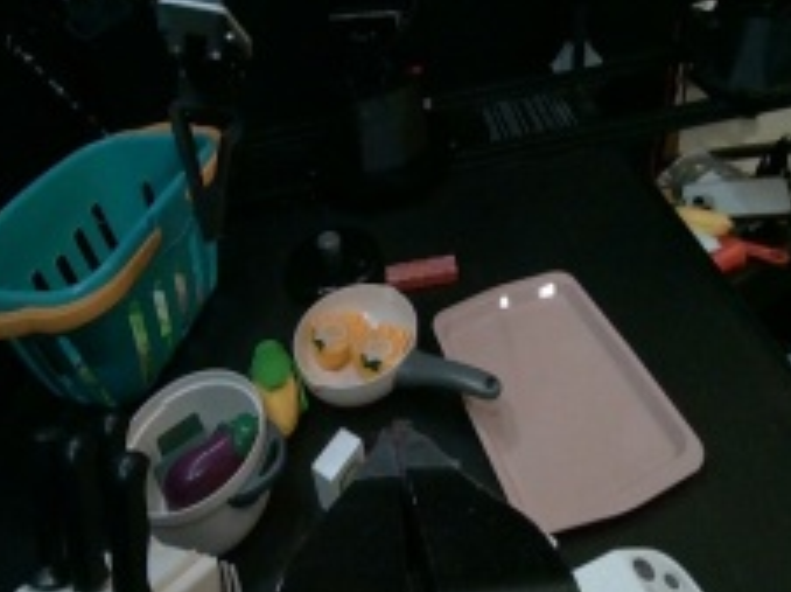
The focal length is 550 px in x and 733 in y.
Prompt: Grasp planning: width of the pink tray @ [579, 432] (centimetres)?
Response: 13.2 centimeters

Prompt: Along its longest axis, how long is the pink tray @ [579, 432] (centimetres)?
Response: 20.1 centimeters

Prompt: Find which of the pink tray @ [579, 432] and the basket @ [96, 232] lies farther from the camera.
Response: the basket

